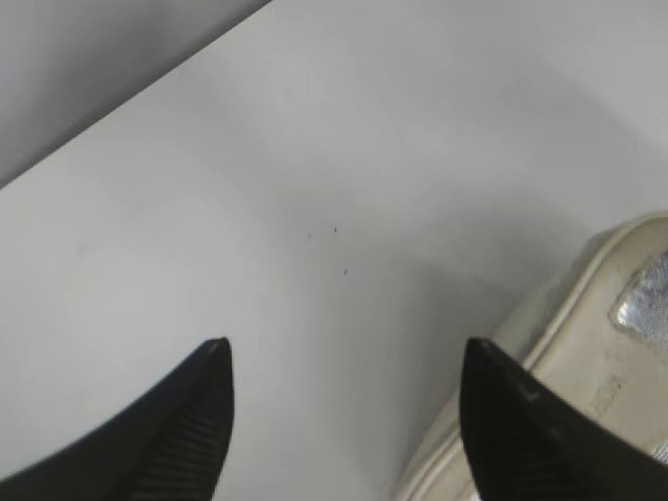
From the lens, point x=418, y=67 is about 0.406 m away.
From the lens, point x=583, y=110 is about 0.384 m away.
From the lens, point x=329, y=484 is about 0.318 m away.
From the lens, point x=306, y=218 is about 0.373 m away.
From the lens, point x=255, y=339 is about 0.349 m away.
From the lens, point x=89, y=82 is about 0.421 m away.
